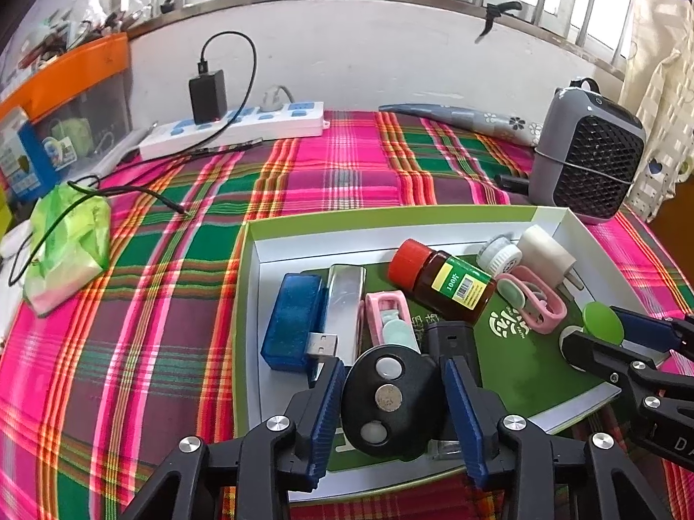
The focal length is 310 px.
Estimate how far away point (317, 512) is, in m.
0.101
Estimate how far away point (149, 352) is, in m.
0.133
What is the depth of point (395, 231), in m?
0.193
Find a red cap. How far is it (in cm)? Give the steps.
Location: (406, 265)
Edge pixels: (394, 256), (420, 270)
Size in the image = sqrt((420 - 394)**2 + (270 - 256)**2) = 30 px
Physical size ~ 1.7 cm
Distance from the camera = focal length * physical size / size in the image = 310 * 1.7 / 30 = 17.6 cm
